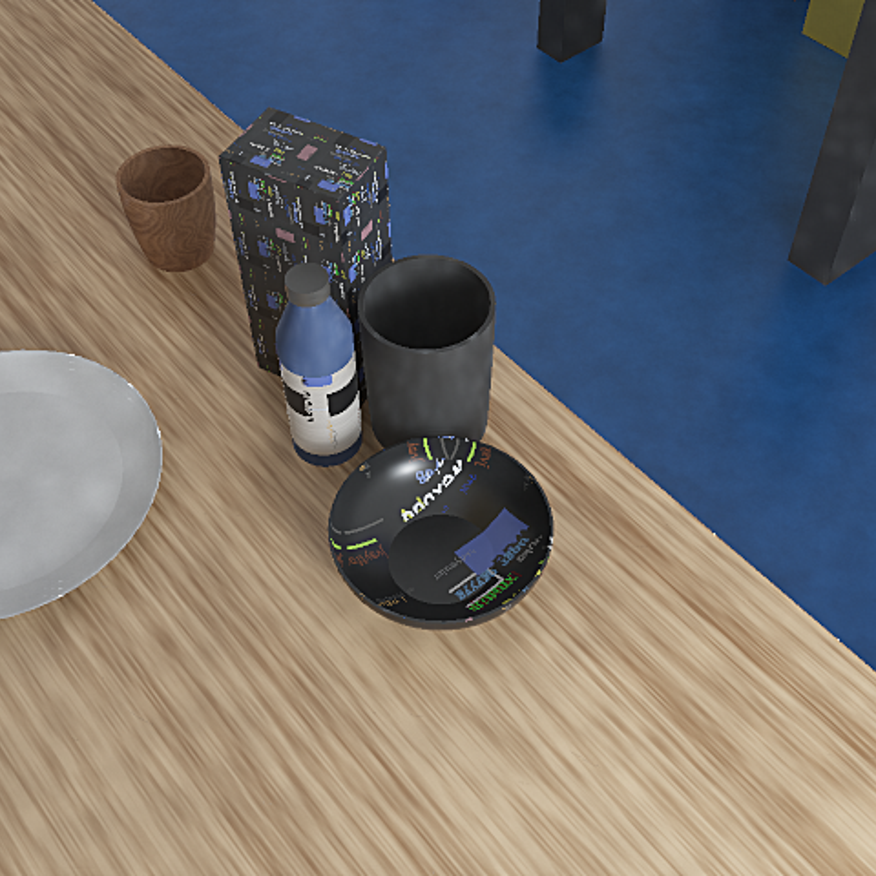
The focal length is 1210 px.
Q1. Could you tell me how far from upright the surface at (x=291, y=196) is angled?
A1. 0°

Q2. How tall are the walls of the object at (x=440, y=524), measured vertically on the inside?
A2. 44 mm

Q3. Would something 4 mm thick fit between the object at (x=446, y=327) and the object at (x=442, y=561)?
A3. yes

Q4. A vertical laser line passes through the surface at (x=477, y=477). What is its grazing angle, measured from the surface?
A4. 44°

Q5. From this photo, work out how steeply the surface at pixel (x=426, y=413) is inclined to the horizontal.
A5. 89°

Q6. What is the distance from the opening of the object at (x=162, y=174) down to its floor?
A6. 82 mm

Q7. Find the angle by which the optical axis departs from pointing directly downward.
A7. 38°

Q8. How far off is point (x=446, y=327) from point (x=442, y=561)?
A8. 187 mm

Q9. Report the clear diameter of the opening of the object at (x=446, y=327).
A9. 91 mm

